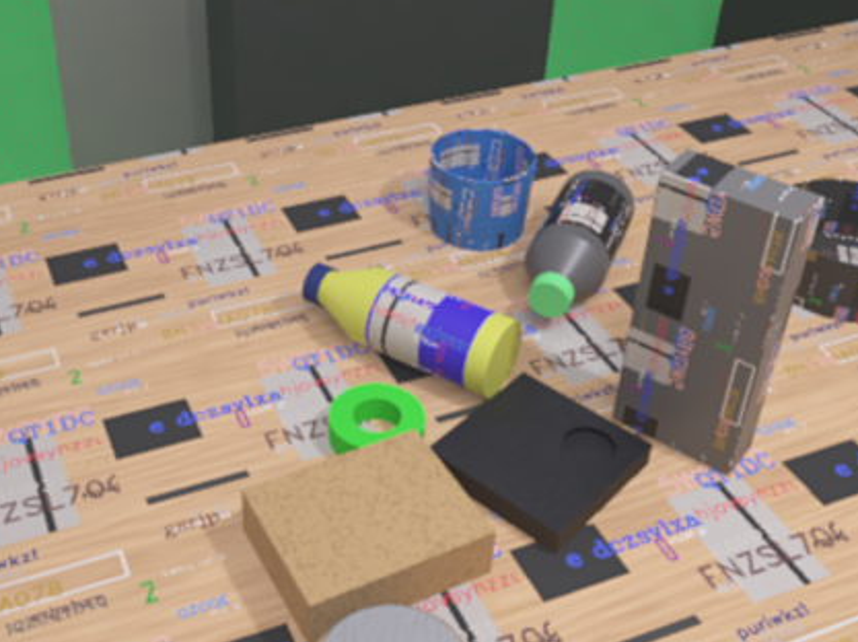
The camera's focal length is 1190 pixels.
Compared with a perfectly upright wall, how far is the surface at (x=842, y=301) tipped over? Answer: 3 degrees.
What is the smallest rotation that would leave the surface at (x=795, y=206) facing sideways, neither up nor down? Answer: 89 degrees.
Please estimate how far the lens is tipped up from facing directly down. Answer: 52 degrees.
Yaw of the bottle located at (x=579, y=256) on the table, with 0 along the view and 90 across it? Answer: 18 degrees.
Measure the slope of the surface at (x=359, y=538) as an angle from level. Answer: 0 degrees.
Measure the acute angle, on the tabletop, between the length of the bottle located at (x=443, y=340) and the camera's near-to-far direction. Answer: 63 degrees.
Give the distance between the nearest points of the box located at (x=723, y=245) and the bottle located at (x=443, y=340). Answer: 7.5 centimetres.
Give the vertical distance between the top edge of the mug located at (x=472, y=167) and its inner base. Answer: 6.4 centimetres.
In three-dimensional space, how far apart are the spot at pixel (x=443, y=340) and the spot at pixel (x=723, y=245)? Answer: 19.7 centimetres.
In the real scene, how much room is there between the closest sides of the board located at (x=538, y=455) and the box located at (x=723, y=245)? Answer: 1.9 centimetres.
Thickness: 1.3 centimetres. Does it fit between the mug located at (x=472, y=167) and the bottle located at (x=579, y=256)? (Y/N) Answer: Y.
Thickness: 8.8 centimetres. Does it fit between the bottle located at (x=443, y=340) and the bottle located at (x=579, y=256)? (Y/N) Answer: N.
